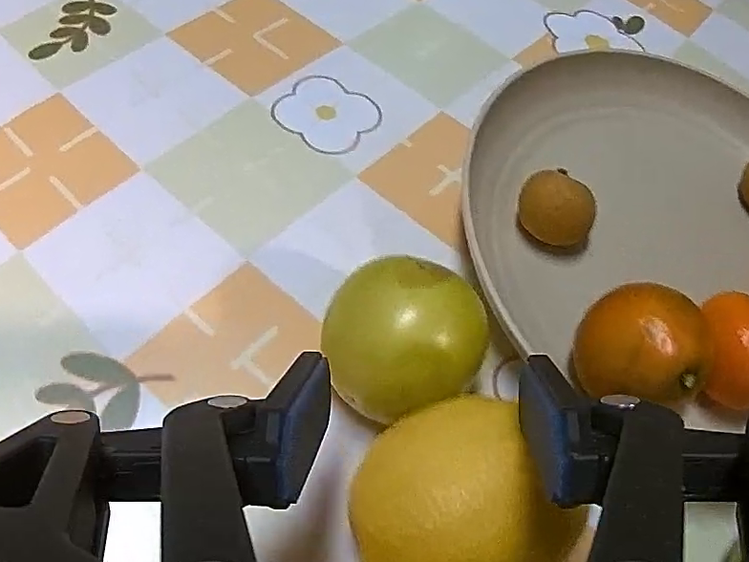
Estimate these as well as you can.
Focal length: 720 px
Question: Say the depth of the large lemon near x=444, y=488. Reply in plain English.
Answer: It's roughly 6.0 in from the lens.

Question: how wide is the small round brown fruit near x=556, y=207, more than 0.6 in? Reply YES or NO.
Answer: YES

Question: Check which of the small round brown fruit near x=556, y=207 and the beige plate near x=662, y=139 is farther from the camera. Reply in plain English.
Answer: The beige plate sits farther back.

